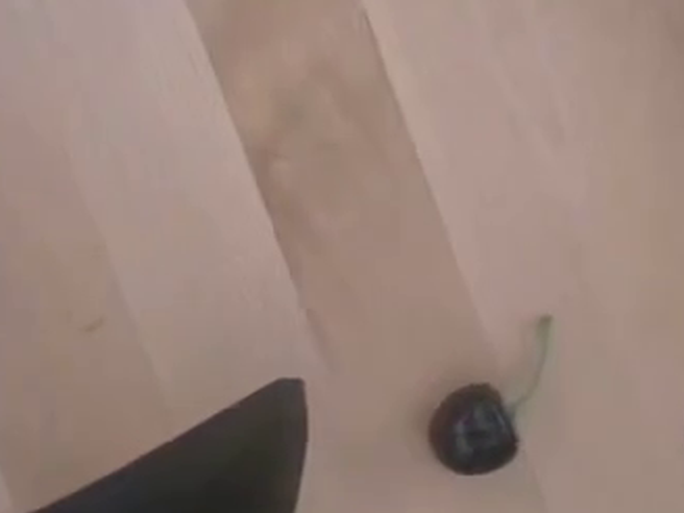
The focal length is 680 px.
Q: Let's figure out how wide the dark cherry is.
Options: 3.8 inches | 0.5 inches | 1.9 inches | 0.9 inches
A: 0.9 inches
